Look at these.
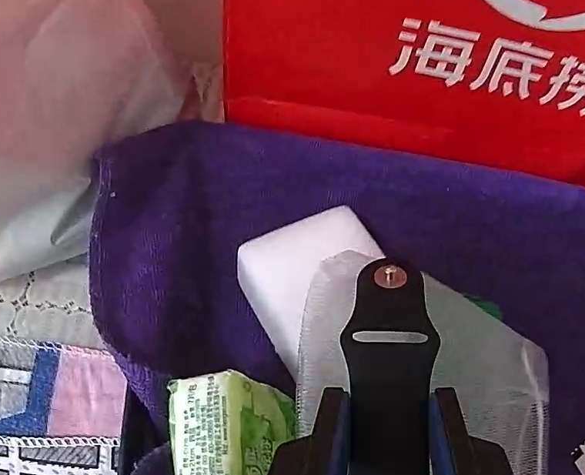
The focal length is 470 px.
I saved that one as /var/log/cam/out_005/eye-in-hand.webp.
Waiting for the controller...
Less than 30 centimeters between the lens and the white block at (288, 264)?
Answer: yep
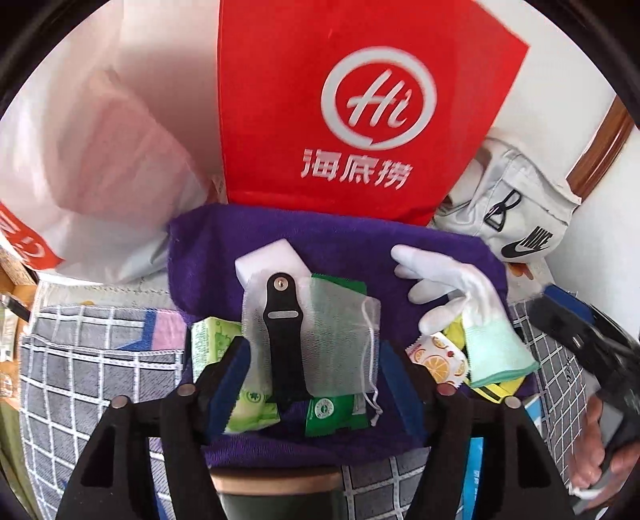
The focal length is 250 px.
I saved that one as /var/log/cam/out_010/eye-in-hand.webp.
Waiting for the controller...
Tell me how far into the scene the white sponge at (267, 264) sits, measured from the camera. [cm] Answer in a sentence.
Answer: Measured from the camera, the white sponge at (267, 264) is 19.5 centimeters away.
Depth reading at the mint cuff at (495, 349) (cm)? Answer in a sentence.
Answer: Along the camera's viewing axis, the mint cuff at (495, 349) is 17.0 centimeters out.
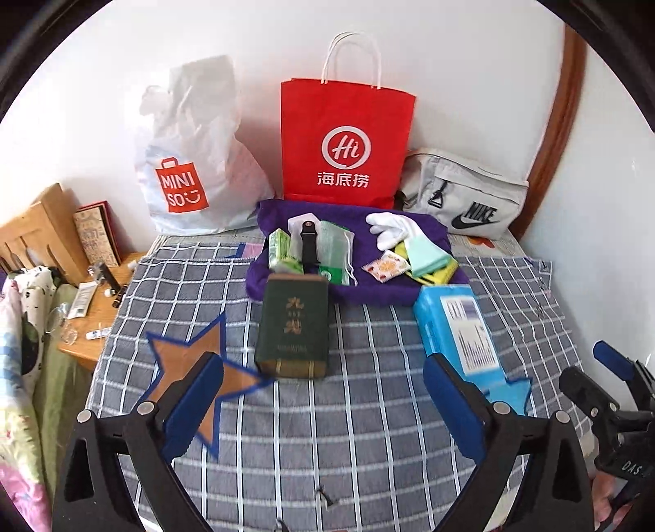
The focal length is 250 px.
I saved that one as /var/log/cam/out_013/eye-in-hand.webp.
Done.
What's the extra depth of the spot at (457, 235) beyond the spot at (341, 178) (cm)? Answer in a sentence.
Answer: The depth of the spot at (457, 235) minus the depth of the spot at (341, 178) comes out to 8.2 centimeters.
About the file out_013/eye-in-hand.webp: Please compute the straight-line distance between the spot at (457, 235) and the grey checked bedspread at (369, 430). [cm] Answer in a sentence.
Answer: The estimated distance from the grey checked bedspread at (369, 430) to the spot at (457, 235) is 47.1 centimeters.
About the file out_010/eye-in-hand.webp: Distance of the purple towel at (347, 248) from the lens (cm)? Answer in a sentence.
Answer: The depth of the purple towel at (347, 248) is 24.3 centimeters.
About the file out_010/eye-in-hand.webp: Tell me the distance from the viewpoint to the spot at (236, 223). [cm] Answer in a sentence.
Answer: Seen from the camera, the spot at (236, 223) lies at a depth of 21.1 centimeters.
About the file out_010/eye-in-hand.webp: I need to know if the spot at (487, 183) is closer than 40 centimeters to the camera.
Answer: yep
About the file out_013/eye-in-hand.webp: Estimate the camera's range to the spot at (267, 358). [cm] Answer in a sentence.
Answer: The distance from the camera to the spot at (267, 358) is 24.9 centimeters.
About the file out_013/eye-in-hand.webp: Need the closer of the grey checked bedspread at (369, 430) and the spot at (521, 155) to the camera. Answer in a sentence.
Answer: In the comparison between the grey checked bedspread at (369, 430) and the spot at (521, 155), the closer to the camera is the grey checked bedspread at (369, 430).
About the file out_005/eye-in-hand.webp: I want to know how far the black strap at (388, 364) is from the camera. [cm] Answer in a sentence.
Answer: The z-distance from the camera to the black strap at (388, 364) is 12.3 centimeters.
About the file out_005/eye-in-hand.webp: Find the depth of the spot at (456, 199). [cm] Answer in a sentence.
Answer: From where the picture was taken, the spot at (456, 199) is about 20.8 centimeters away.
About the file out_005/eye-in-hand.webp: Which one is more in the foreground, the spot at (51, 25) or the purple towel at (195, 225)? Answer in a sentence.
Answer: Weighing the spot at (51, 25) against the purple towel at (195, 225) for camera distance, the nearer is the spot at (51, 25).
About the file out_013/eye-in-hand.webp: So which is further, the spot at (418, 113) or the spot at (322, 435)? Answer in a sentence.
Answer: For the spot at (418, 113) versus the spot at (322, 435), the deeper object is the spot at (418, 113).
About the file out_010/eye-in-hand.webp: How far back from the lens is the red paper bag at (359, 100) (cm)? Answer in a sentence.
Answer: By my estimate, the red paper bag at (359, 100) is 13.4 centimeters from the camera.
